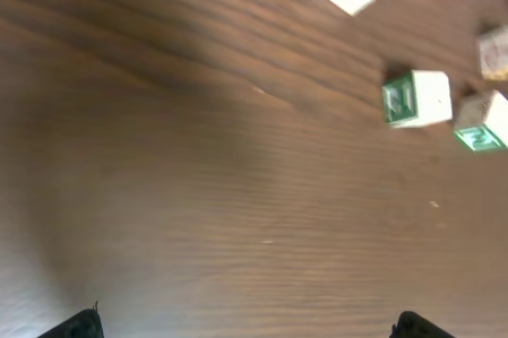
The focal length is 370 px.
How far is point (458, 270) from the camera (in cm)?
29.2
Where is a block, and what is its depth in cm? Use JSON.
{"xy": [488, 119], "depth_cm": 26.3}
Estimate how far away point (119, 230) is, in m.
0.189
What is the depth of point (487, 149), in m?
0.309
